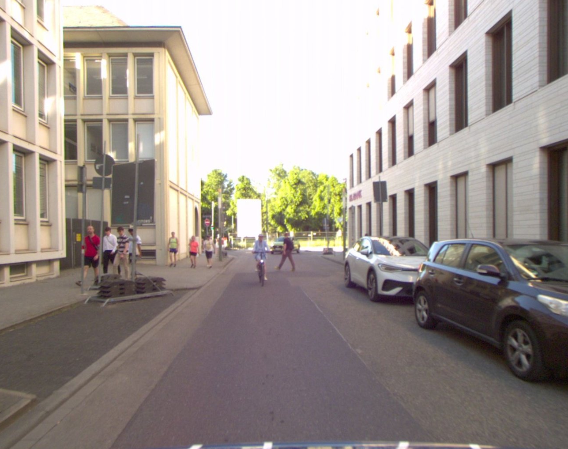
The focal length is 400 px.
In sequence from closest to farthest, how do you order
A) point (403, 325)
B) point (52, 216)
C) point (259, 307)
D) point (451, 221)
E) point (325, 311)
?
point (403, 325) → point (325, 311) → point (259, 307) → point (52, 216) → point (451, 221)

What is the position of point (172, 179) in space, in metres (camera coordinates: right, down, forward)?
(-6.10, -2.41, 21.90)

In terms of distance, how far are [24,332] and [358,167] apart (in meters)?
25.5

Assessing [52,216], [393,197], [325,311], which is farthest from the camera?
[393,197]

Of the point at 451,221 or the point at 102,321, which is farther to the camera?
the point at 451,221

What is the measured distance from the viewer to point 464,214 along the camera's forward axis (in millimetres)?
14602

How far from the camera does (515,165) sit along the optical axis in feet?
37.6

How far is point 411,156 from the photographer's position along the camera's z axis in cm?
1994

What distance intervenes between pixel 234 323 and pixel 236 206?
48861mm

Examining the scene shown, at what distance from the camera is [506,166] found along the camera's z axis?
39.7 feet

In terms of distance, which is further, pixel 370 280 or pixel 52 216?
pixel 52 216

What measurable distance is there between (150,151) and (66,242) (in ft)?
22.6

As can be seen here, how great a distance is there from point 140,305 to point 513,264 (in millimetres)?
8061

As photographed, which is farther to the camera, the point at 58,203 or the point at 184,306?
the point at 58,203

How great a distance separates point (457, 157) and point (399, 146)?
20.5ft

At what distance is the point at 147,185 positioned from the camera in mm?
9792

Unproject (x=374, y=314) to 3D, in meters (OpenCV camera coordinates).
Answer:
(1.92, 1.91, 8.51)

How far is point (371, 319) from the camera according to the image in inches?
313

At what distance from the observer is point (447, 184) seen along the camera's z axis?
50.6ft

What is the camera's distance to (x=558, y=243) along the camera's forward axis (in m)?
10.2

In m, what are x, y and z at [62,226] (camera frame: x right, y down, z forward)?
(-7.49, 0.08, 13.34)

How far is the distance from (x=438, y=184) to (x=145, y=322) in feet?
41.4

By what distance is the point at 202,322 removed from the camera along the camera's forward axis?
26.5 ft
